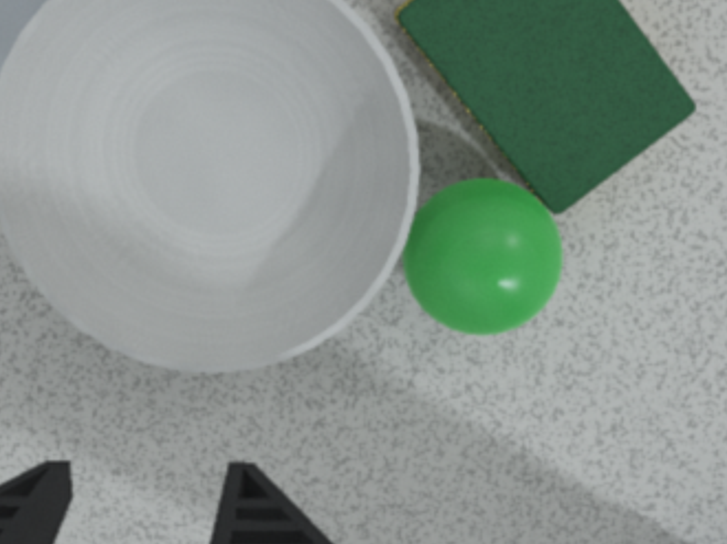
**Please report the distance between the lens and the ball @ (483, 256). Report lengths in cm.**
29.1 centimeters.

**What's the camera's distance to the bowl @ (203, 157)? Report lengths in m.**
0.330 meters.

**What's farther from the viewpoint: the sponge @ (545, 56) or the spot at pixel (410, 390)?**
The spot at pixel (410, 390).

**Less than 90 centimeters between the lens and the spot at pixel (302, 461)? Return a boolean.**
True

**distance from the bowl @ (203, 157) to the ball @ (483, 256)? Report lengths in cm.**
11.5 centimeters.

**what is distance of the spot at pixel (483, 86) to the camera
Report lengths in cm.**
30.3 centimeters.

